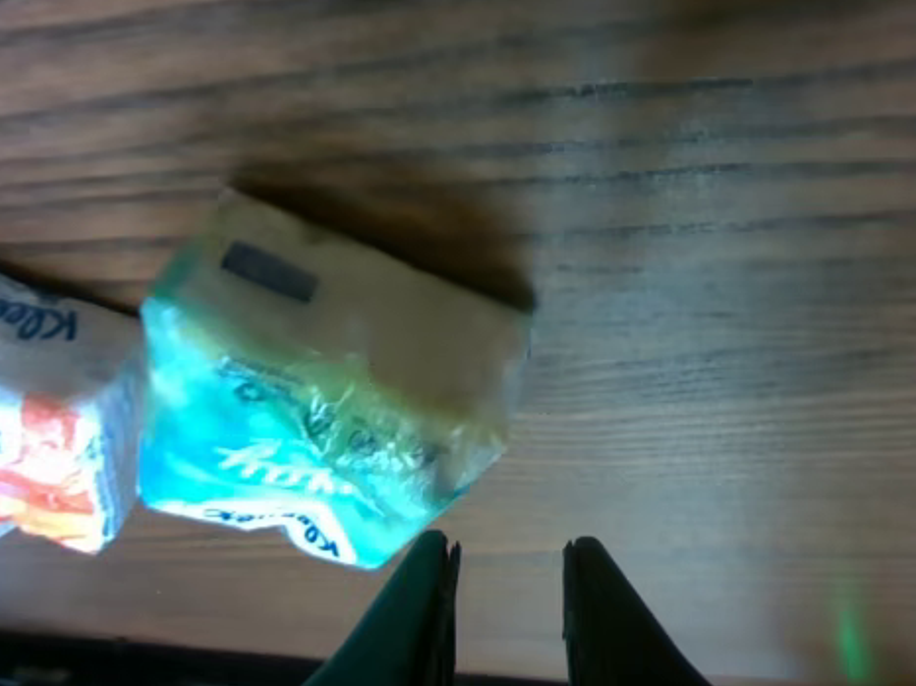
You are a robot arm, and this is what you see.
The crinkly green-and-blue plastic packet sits 41 millimeters from the gripper's fingertips.
